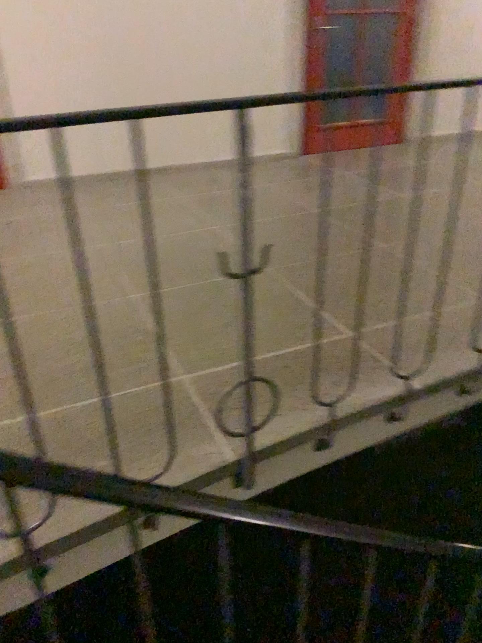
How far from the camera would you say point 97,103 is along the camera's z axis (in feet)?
12.4

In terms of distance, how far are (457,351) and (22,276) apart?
80.0 inches

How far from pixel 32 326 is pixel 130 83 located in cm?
238

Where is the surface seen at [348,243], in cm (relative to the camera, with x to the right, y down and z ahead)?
(58, -38, 285)

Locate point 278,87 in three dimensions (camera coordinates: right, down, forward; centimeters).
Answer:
(30, -175, 412)

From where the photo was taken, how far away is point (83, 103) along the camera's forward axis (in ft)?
12.4

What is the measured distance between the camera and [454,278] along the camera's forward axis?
241cm

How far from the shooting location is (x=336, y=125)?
455 cm

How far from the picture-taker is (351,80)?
4.30 metres

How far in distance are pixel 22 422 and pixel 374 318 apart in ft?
4.38

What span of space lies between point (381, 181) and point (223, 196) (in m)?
1.19

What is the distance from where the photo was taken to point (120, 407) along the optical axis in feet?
5.35

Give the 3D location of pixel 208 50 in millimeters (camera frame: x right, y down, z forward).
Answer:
(-236, -1976, 3980)

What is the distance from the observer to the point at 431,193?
355 centimetres

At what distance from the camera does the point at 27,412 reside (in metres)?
1.69

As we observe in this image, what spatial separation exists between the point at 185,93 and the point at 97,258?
1880 millimetres

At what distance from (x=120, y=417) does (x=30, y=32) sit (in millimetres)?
3105

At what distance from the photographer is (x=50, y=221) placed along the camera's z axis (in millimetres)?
3484
